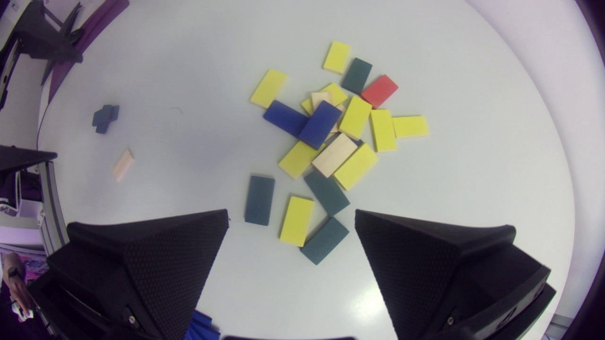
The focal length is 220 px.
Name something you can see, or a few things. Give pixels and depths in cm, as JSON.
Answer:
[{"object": "yellow brick", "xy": [296, 221], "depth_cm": 18.1}]

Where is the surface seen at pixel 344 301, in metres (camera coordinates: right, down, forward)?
(0.048, 0.134, 0.168)

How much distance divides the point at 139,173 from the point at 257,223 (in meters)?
0.153

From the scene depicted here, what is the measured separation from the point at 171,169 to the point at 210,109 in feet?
0.247

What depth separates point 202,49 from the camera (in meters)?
0.229

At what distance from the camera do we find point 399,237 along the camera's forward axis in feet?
0.224

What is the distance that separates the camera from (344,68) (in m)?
0.212

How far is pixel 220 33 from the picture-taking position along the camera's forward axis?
233 millimetres

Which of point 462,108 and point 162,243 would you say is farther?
point 462,108

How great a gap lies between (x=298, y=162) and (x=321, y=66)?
0.352 ft

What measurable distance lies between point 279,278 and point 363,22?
1.005ft

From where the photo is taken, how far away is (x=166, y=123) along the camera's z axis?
0.211 meters

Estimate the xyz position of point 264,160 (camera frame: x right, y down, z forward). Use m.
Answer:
(-0.027, 0.001, 0.197)

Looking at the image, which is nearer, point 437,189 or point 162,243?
point 162,243

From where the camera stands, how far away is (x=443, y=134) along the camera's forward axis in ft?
0.636

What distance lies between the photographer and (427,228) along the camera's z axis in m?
0.058

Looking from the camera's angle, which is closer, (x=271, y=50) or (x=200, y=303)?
(x=200, y=303)

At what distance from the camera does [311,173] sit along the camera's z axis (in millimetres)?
188
